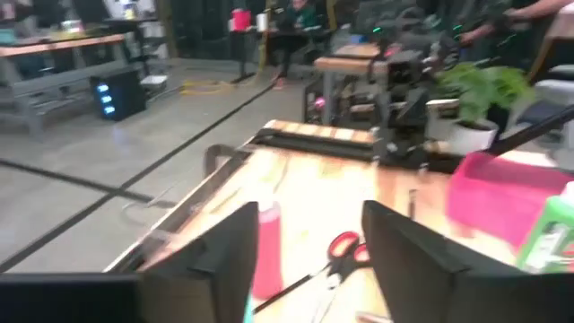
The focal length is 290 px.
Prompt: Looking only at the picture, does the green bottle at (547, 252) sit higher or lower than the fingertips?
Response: Lower

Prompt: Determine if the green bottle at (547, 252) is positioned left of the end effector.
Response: No

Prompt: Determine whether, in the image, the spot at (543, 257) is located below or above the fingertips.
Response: Below

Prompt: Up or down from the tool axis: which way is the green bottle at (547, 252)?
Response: Down

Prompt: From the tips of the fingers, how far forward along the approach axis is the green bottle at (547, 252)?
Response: 0.207 meters

